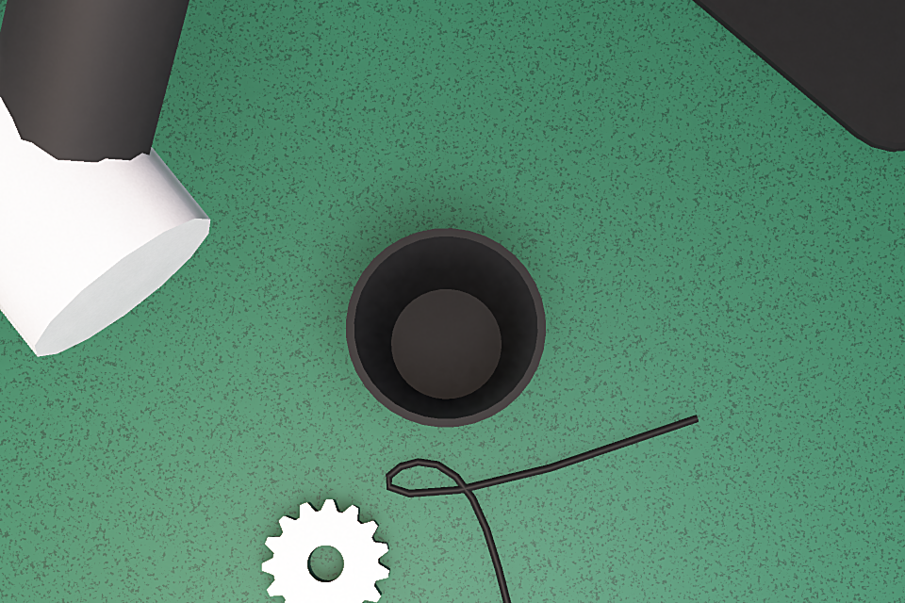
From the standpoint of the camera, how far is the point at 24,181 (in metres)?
0.392

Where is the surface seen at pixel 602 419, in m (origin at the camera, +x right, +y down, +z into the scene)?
(0.060, 0.048, 0.662)

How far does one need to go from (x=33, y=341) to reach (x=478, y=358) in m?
0.282

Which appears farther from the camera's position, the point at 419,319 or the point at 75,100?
the point at 419,319

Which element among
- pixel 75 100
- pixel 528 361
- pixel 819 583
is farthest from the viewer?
pixel 819 583

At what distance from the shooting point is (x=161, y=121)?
2.216ft

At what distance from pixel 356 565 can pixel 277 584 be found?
1.24 inches

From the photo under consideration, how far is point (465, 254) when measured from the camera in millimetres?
614

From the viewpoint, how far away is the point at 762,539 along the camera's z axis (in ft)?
2.155

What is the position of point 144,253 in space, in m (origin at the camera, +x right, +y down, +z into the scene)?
(-0.075, -0.012, 0.402)

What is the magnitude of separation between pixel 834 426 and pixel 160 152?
0.295 meters

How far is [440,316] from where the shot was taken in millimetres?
663

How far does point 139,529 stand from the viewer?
2.156 ft

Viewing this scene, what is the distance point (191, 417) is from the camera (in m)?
0.662

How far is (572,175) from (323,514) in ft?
0.558

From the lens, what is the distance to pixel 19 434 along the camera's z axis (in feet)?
2.169

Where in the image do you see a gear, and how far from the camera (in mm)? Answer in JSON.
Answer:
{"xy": [337, 535], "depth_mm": 640}

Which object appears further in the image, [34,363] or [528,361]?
[34,363]
